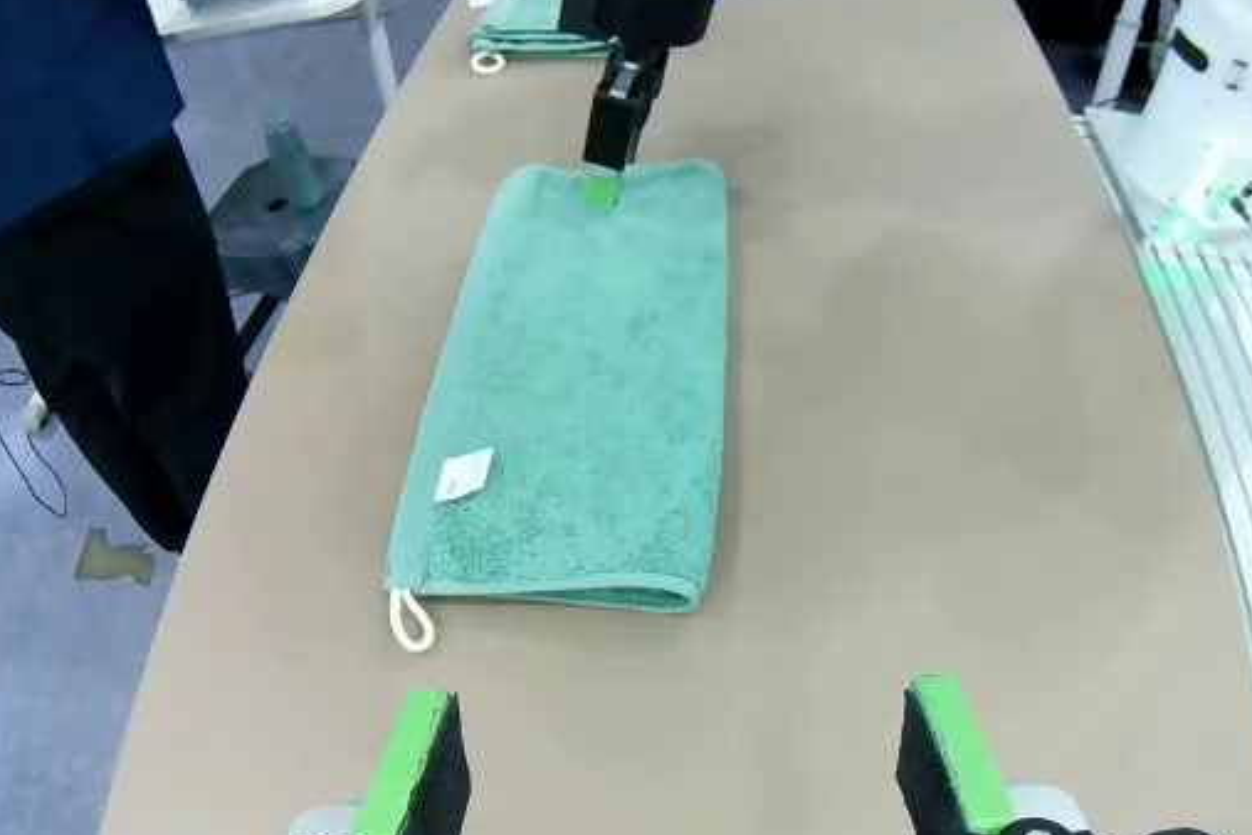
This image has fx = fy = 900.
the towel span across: 6.9 in.
